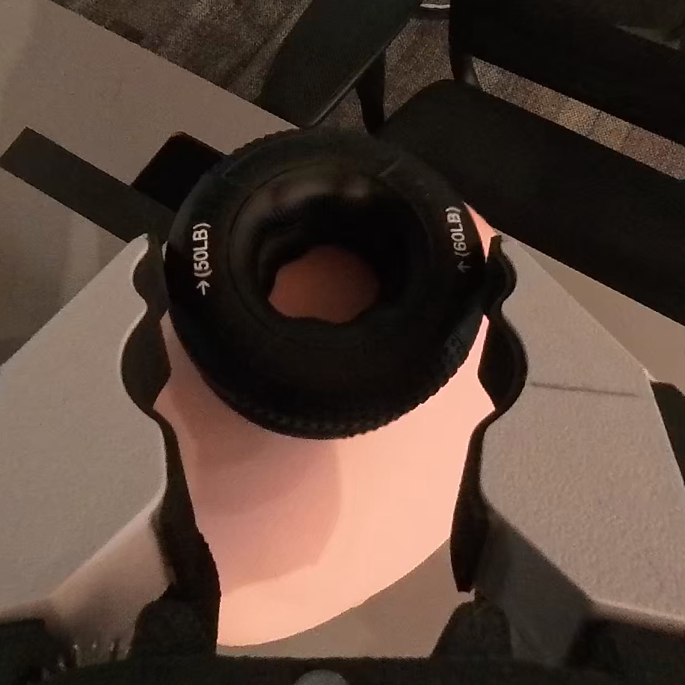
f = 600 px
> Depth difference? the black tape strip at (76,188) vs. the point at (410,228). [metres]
by 0.409 m
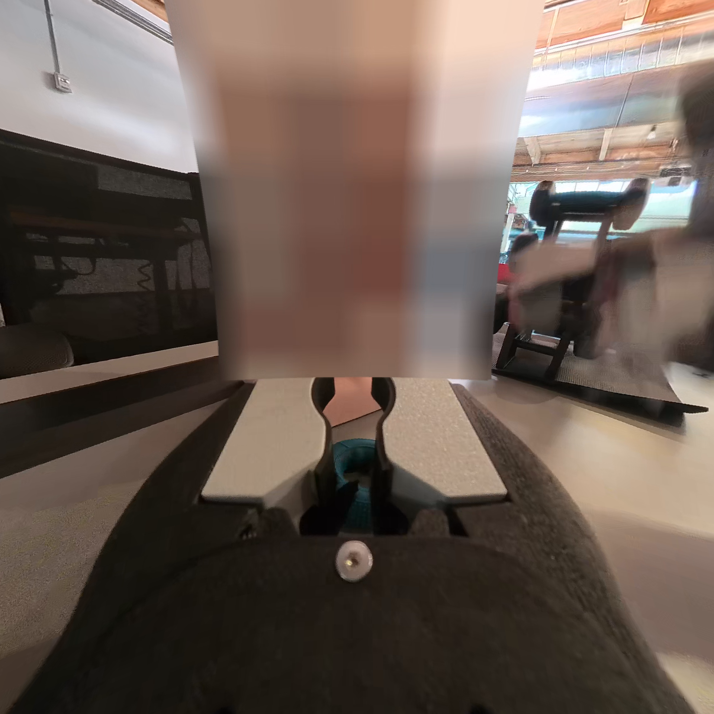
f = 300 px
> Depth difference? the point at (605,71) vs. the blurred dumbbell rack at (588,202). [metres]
by 2.307 m
